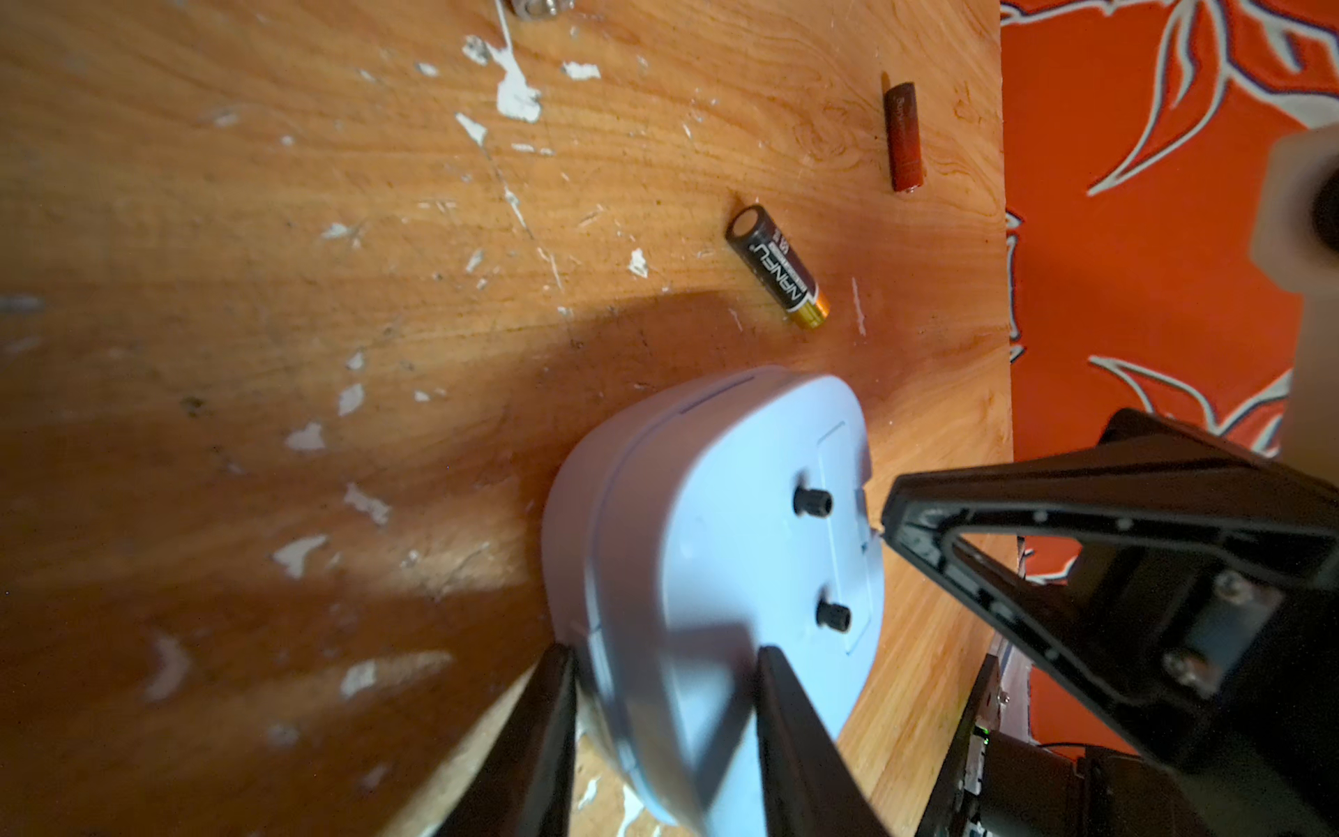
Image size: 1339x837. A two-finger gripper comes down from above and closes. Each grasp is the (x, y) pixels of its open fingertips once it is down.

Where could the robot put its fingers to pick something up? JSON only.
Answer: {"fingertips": [[753, 352], [794, 222]]}

